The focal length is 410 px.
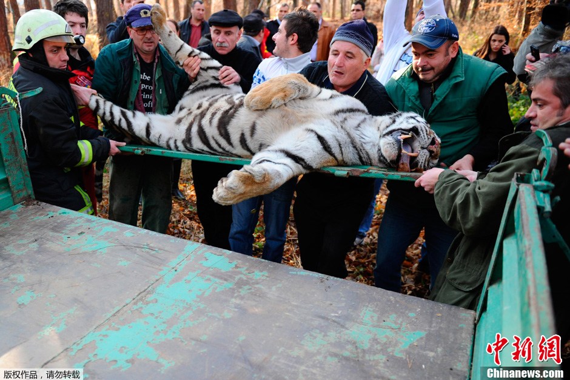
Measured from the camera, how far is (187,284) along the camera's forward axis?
2.01m

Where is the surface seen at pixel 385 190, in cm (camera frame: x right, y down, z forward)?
(162, 0, 661)

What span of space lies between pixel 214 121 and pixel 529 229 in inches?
105

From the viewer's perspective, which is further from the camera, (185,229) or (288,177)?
(185,229)

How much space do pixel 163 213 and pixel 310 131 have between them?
1732 mm

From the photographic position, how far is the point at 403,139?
2.77 m

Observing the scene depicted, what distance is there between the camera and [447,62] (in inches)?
107

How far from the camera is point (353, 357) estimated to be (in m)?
1.61

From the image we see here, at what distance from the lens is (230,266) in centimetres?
218

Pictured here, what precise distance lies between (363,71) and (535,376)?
8.22ft

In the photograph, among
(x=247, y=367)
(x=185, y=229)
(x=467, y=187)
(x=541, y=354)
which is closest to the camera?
(x=541, y=354)

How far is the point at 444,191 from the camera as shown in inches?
81.4

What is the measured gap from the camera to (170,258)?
2205 mm

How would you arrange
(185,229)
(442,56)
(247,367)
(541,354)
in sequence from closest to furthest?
(541,354) → (247,367) → (442,56) → (185,229)

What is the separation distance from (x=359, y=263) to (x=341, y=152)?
77.1 inches

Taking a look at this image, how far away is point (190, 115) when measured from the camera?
3.57m

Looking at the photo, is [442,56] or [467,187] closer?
[467,187]

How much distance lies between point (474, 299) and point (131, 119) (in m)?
2.87

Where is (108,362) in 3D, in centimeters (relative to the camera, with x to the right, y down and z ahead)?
(-67, 65, 155)

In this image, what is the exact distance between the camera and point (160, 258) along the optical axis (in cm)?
220

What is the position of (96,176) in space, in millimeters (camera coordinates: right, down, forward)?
(-2258, -164, 4910)

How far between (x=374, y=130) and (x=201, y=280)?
1.67 meters
